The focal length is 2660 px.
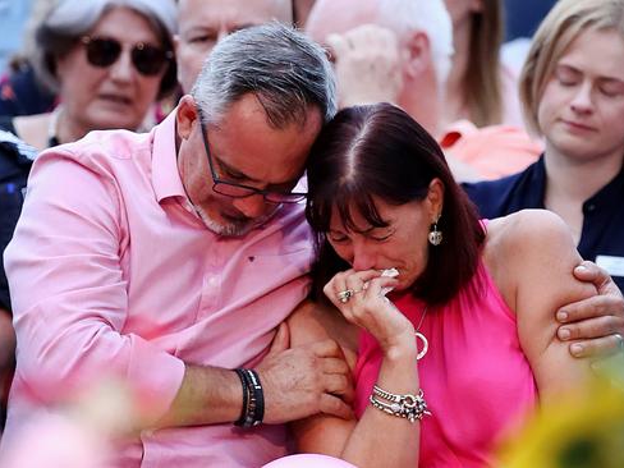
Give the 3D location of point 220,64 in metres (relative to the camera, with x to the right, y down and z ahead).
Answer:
(-0.19, -0.36, 5.60)

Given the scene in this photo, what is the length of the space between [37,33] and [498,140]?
1.72 m

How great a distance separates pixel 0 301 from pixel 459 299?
1.40 meters

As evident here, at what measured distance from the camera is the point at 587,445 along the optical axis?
179 cm

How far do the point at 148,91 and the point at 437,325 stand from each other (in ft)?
11.1

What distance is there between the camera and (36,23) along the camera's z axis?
371 inches

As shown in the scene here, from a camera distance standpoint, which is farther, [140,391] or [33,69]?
[33,69]

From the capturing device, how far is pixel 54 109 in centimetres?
1112

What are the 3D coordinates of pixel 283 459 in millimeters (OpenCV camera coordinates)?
(-43, 336, 3965)

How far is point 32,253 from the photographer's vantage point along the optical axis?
555 centimetres

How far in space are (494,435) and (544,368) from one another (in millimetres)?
183

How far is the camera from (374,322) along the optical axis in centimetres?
552

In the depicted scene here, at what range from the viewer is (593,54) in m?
7.52

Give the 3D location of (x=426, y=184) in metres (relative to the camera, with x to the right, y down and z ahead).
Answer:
(0.24, -0.10, 5.62)

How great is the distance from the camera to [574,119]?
758cm

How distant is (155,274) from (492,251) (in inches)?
29.3

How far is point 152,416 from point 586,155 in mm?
2571

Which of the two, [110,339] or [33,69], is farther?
[33,69]

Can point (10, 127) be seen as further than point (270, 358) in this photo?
Yes

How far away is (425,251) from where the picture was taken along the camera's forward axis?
5.75 meters

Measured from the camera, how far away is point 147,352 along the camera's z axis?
542cm
